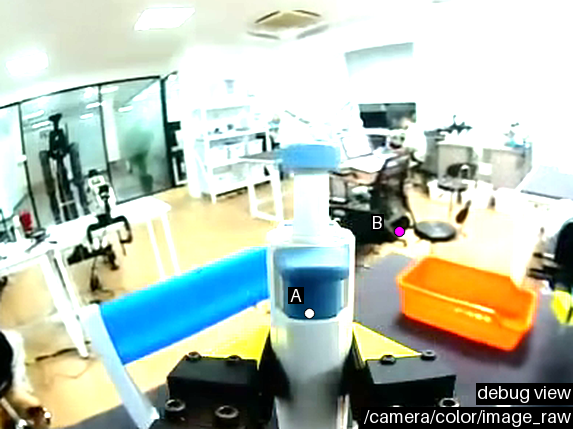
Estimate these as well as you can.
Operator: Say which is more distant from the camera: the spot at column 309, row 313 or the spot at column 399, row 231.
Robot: spot at column 399, row 231
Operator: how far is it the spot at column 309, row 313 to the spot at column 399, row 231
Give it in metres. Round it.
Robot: 1.9
